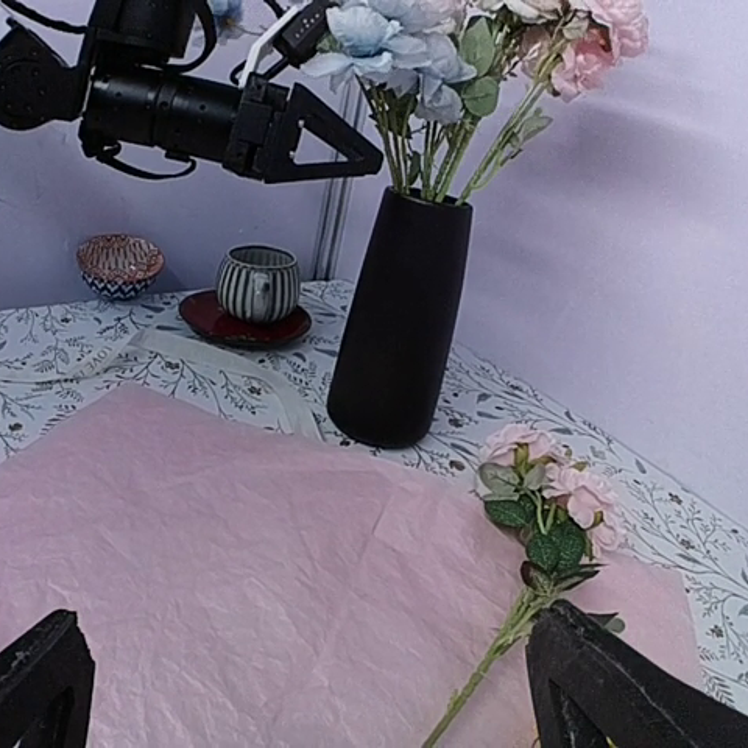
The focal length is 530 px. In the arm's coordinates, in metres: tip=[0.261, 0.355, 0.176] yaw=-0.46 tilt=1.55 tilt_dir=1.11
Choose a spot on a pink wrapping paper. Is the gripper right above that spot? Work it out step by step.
Pink wrapping paper: pixel (275, 591)
Going straight down, the gripper lands: below the picture
Gap right in the picture ≈ 0.005 m
Gap up in the picture ≈ 0.149 m
Picture right, in the arm's axes = (cos(yaw), sin(yaw)) = (cos(-0.46), sin(-0.46)) = (0.896, -0.444)
Picture up, in the arm's axes = (-sin(yaw), cos(yaw)) = (0.444, 0.896)
Move = gap right × picture right + gap up × picture up = 0.005 × (0.896, -0.444) + 0.149 × (0.444, 0.896) = (0.071, 0.131) m
New position = tip + move = (0.261, 0.355) + (0.071, 0.131) = (0.332, 0.486) m
Distance to move = √(0.071² + 0.131²) = 0.149 m
Lined up (within 0.02 m)? 0.149 ≥ 0.02, so no
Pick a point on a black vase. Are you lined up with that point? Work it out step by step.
Black vase: pixel (405, 303)
Going straight down, the gripper lands: below the picture
Gap right in the picture ≈ 0.082 m
Gap up in the picture ≈ 0.321 m
Picture right, in the arm's axes = (cos(yaw), sin(yaw)) = (cos(-0.46), sin(-0.46)) = (0.896, -0.444)
Picture up, in the arm's axes = (-sin(yaw), cos(yaw)) = (0.444, 0.896)
Move = gap right × picture right + gap up × picture up = 0.082 × (0.896, -0.444) + 0.321 × (0.444, 0.896) = (0.216, 0.251) m
New position = tip + move = (0.261, 0.355) + (0.216, 0.251) = (0.477, 0.606) m
Distance to move = √(0.216² + 0.251²) = 0.331 m
Lined up (within 0.02 m)? 0.331 ≥ 0.02, so no
